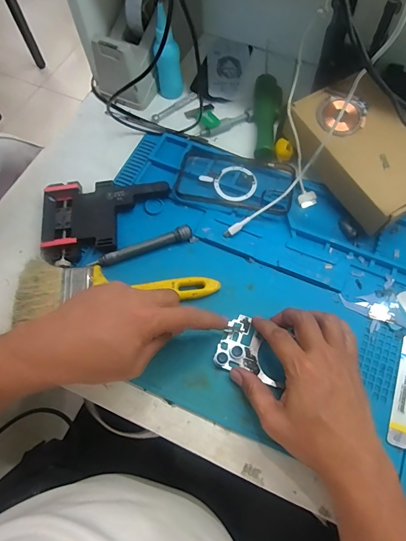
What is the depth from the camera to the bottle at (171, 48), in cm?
49.0
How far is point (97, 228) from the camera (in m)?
0.420
